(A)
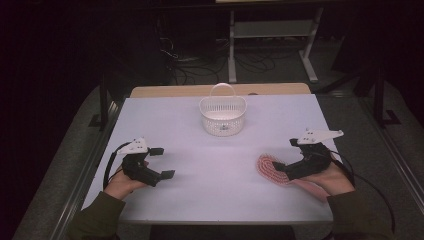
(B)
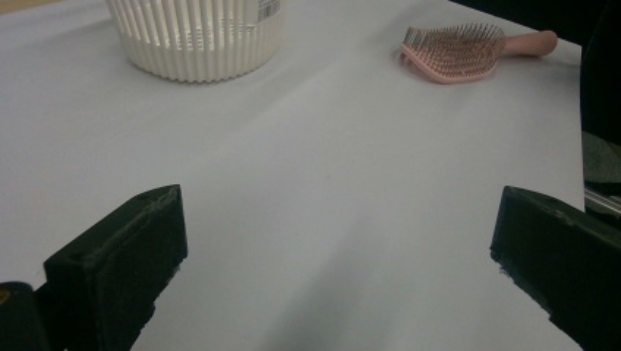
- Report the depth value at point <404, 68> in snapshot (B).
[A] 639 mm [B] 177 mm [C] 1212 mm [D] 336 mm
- [D] 336 mm
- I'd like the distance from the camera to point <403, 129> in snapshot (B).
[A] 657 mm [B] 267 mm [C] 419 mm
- [B] 267 mm
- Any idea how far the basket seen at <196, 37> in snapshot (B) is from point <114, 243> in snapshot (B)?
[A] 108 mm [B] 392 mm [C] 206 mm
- [C] 206 mm
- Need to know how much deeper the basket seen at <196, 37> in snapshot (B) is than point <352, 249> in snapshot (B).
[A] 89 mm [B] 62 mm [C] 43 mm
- [C] 43 mm
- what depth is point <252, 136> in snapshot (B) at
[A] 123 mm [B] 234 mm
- [B] 234 mm
